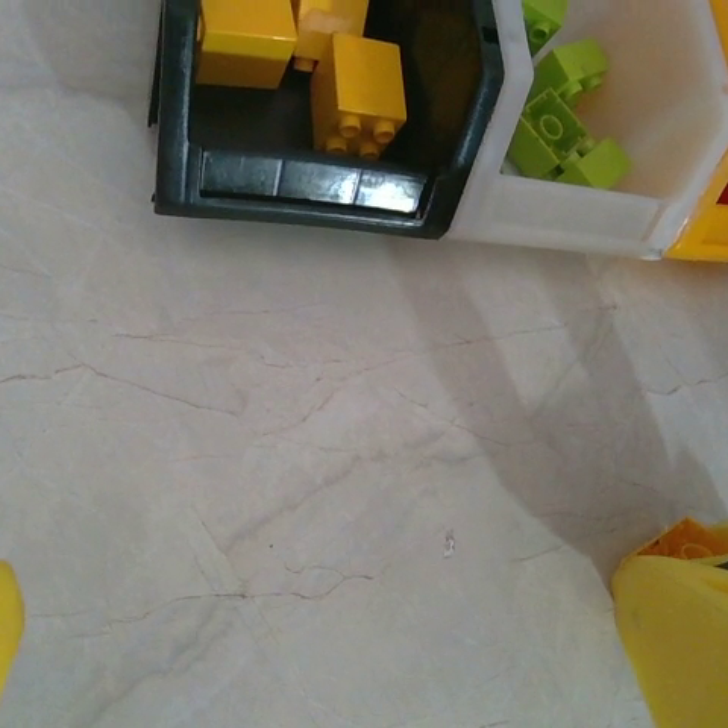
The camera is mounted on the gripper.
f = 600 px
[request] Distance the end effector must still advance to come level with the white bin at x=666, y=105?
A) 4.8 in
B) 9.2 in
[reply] B) 9.2 in
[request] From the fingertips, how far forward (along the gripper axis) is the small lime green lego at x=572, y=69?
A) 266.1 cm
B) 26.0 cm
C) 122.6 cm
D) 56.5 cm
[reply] B) 26.0 cm
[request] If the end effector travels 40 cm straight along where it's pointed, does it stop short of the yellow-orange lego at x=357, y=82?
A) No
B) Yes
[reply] A) No
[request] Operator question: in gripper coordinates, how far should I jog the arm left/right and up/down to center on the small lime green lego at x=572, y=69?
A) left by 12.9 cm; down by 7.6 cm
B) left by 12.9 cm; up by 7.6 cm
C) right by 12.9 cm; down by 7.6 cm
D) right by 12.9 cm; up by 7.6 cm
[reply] D) right by 12.9 cm; up by 7.6 cm
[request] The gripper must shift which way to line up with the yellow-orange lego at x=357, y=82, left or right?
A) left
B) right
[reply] B) right
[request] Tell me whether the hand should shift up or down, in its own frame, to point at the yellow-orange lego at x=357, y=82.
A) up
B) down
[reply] A) up
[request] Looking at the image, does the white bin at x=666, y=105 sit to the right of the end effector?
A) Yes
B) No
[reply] A) Yes
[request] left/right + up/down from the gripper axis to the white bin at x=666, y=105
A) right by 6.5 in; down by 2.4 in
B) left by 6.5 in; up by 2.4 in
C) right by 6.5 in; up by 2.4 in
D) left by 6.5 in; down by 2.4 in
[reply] C) right by 6.5 in; up by 2.4 in
